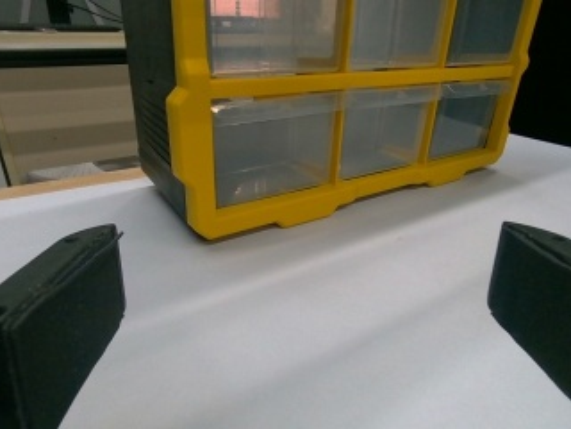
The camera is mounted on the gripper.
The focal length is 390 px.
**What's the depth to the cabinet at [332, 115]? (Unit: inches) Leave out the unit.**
12.6

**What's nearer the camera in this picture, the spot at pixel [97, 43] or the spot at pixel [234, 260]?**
spot at pixel [234, 260]

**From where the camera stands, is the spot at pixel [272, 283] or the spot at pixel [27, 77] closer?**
spot at pixel [272, 283]

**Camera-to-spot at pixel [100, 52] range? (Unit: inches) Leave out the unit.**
36.5

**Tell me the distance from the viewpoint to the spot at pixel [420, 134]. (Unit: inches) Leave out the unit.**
15.7

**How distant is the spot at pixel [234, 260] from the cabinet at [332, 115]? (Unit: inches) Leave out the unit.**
5.6

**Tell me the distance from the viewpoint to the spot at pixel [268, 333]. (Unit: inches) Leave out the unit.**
8.4

